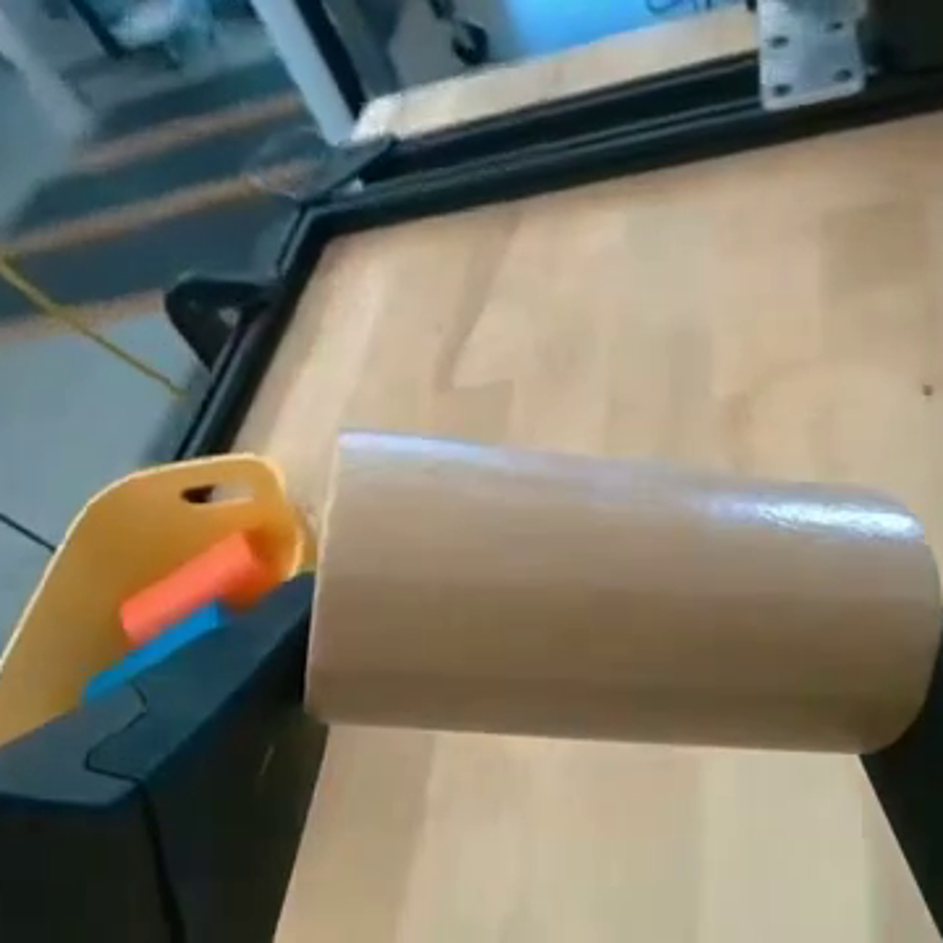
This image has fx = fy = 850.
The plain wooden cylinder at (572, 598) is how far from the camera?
7.8 cm.
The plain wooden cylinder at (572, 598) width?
2.7 cm.
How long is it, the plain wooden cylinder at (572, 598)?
6.1 cm.
